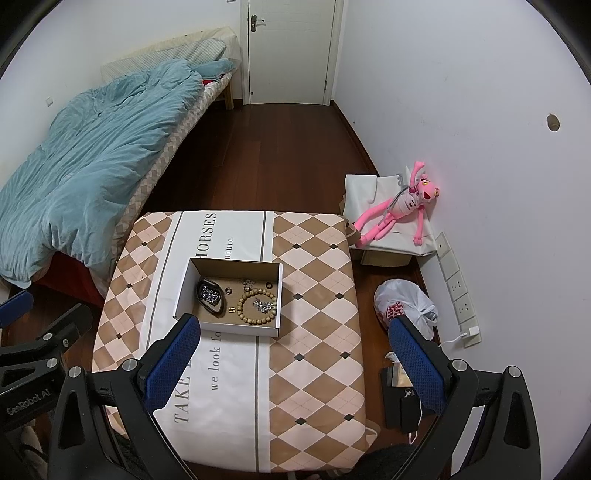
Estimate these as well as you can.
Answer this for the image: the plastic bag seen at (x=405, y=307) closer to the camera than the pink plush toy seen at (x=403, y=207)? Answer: Yes.
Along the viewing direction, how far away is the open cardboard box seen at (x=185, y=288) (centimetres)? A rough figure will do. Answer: 38 centimetres.
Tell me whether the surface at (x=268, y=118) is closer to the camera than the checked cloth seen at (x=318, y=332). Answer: No.
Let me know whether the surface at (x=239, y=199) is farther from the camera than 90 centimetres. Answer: Yes.
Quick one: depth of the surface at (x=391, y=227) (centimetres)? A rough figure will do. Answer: 89 centimetres.
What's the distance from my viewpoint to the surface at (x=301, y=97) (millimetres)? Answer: 2022 millimetres.
